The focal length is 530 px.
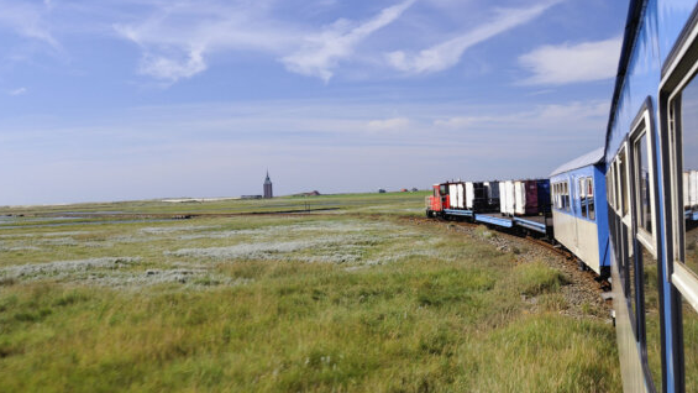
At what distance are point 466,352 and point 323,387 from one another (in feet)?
8.40

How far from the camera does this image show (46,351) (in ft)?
26.8

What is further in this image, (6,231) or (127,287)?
(6,231)

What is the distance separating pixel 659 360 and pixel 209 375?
224 inches

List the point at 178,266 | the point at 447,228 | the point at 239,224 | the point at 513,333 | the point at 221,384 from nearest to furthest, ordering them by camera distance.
the point at 221,384 < the point at 513,333 < the point at 178,266 < the point at 447,228 < the point at 239,224

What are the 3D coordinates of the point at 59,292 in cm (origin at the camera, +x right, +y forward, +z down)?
(-786, 1386, 260)

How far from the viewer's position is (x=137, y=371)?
7.21 m

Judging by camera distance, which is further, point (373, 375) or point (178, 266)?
point (178, 266)

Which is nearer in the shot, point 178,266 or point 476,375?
point 476,375

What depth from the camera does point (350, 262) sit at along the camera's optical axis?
68.0 feet

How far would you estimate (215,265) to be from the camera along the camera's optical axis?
20261mm

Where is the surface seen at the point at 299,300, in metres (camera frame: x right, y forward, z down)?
(-1.18, 12.45, 2.47)

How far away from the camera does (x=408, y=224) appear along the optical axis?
1779 inches

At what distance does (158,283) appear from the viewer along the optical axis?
1555cm

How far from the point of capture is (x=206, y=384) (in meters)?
6.57

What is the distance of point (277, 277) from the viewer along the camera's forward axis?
16.6 metres

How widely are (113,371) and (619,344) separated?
21.6ft

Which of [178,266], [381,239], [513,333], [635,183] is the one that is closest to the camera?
[635,183]

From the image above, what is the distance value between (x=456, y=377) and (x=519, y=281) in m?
7.64

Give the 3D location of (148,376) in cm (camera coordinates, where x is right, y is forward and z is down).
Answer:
(-271, 696, 244)

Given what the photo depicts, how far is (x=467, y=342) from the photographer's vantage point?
8.60m

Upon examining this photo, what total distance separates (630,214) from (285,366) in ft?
16.7

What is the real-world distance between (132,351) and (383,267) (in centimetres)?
1151
